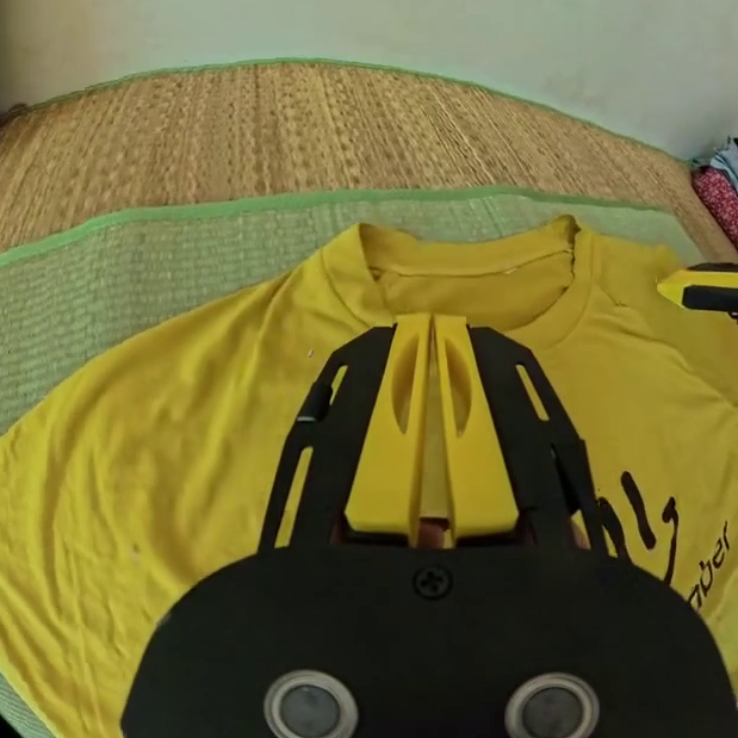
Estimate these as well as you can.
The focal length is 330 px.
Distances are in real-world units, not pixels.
Query: What's the spatial distance between the spot at pixel (341, 295) and the spot at pixel (531, 266)?
Result: approx 19.1 cm
Query: What's the spatial distance between the spot at pixel (612, 467) and the spot at pixel (365, 165)?
Result: approx 38.3 cm
Query: What's the spatial distance between the spot at pixel (382, 223) and the spot at pixel (562, 370)?
Result: approx 20.9 cm
Query: Estimate depth: the spot at pixel (365, 165).
Result: Approximately 31.7 cm.
Query: Depth to the spot at pixel (531, 266), please.
Result: Close to 29.3 cm.
Query: Who's closer to the camera, the spot at pixel (682, 80) or the spot at pixel (382, 223)?
Result: The spot at pixel (382, 223) is nearer.
Query: How far away from the viewer does the spot at pixel (612, 467) sit?
Result: Looks like 23.4 cm.
